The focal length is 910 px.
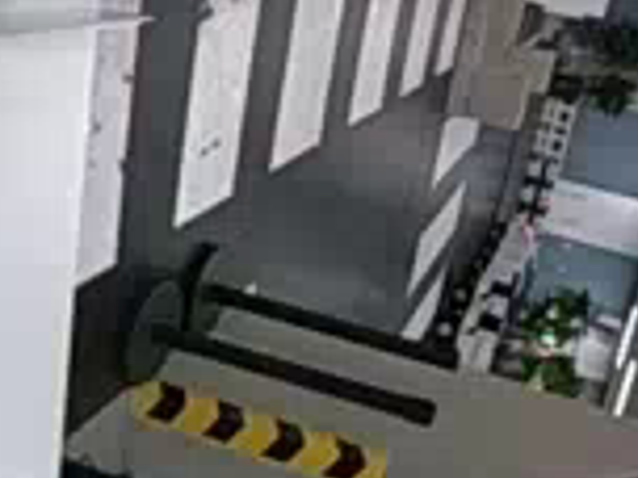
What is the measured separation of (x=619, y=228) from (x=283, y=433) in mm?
14410

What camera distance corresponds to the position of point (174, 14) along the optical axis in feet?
7.93

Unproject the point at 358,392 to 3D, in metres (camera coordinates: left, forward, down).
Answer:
(-0.117, 2.548, 0.427)

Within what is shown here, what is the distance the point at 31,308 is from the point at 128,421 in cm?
223.8

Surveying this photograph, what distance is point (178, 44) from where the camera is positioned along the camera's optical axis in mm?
2479

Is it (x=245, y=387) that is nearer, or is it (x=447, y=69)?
(x=245, y=387)

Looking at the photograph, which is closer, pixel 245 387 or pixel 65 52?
pixel 65 52

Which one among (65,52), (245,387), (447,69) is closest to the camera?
(65,52)

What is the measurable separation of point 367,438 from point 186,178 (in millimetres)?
964

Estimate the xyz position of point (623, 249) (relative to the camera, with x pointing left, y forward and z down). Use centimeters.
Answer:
(-549.8, 1599.1, 18.9)

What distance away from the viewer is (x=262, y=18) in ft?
9.68

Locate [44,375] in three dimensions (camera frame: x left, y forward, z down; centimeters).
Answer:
(21.4, 74.0, 10.7)

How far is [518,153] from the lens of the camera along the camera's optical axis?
46.450 ft

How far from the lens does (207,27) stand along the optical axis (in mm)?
2609

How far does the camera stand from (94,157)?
7.382 ft

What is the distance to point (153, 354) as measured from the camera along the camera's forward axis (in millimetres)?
2800

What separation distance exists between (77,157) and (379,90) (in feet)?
13.25

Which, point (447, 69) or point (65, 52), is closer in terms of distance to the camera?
point (65, 52)

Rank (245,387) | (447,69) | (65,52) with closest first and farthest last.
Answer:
(65,52) → (245,387) → (447,69)

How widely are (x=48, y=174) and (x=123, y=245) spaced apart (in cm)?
187.8

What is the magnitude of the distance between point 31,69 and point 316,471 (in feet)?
7.04

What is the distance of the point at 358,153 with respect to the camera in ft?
15.24

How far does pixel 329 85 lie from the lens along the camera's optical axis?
12.543 feet
